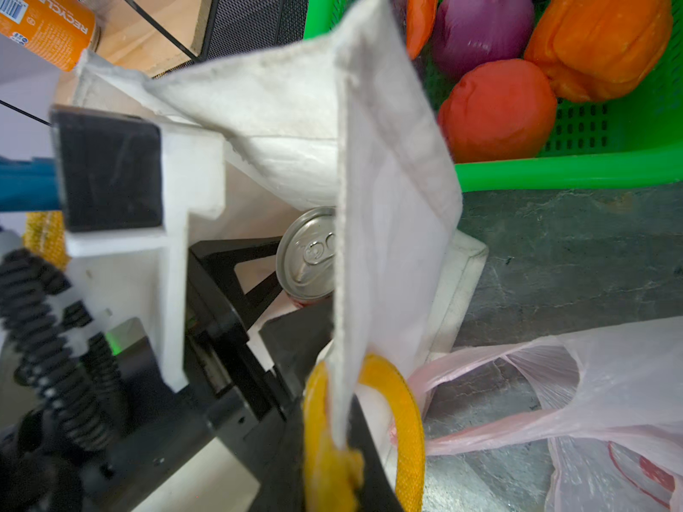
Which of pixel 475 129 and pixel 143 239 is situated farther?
pixel 475 129

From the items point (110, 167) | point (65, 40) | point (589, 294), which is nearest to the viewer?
point (110, 167)

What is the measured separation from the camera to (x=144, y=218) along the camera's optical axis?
80mm

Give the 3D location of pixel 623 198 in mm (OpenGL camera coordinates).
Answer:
(196, 38, -214)

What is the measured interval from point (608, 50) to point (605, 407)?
189 millimetres

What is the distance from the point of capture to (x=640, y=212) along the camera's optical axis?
0.209 meters

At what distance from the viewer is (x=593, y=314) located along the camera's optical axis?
21.2cm

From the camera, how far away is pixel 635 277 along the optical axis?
8.09 inches

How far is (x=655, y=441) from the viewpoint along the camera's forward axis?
0.591 feet

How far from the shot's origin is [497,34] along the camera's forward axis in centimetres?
21.1

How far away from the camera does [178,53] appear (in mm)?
200

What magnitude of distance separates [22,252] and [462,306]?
10.14 inches

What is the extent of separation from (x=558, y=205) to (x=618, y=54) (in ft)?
0.300

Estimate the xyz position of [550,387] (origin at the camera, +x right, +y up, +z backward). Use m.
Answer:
(0.146, -0.087, -0.217)

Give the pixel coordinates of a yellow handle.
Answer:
(408, 412)

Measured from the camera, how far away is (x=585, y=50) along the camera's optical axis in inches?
7.09

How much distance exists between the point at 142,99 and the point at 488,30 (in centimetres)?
23.2
